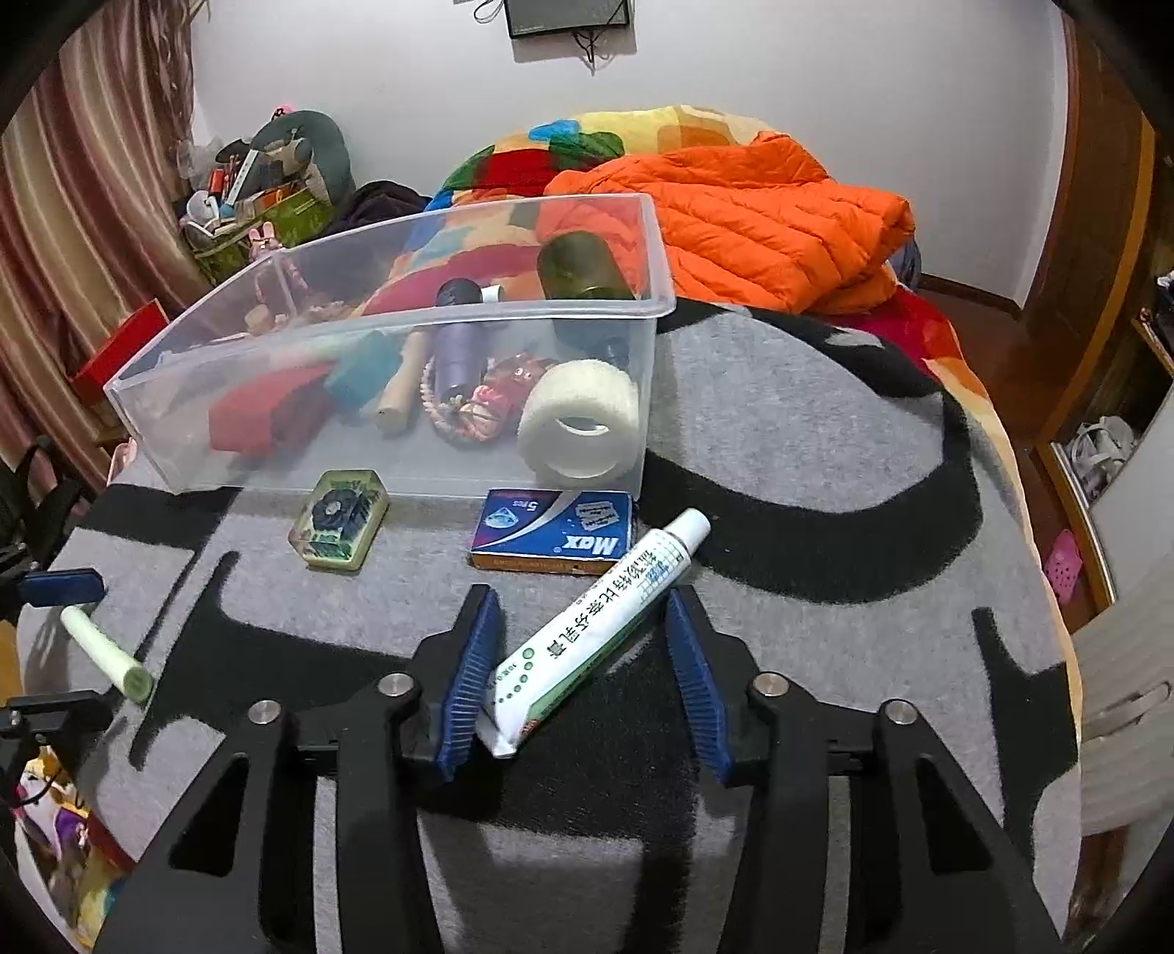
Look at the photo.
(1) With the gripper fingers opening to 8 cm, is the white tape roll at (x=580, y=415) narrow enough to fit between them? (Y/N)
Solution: Y
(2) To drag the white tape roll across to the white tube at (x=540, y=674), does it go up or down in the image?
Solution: down
